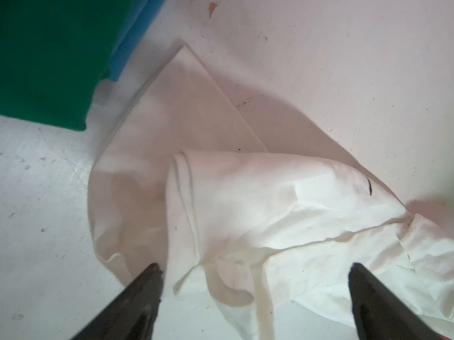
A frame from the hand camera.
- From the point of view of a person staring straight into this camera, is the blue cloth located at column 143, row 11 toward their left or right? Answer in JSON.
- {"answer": "right"}
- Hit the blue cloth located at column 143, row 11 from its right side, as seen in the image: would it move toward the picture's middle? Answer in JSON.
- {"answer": "no"}
